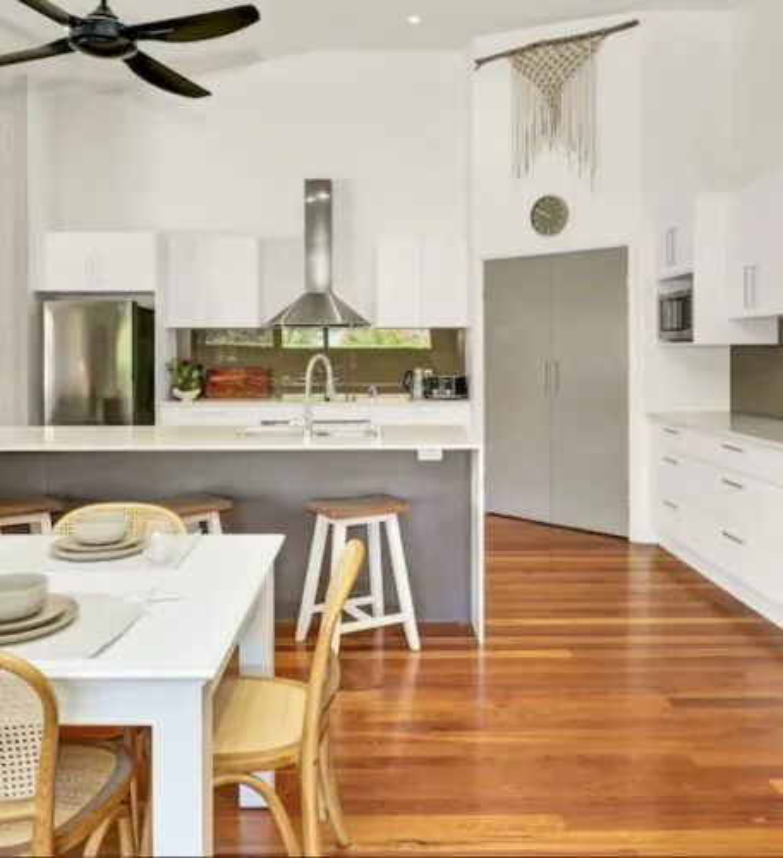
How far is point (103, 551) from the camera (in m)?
2.73
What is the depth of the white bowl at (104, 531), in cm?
272.9
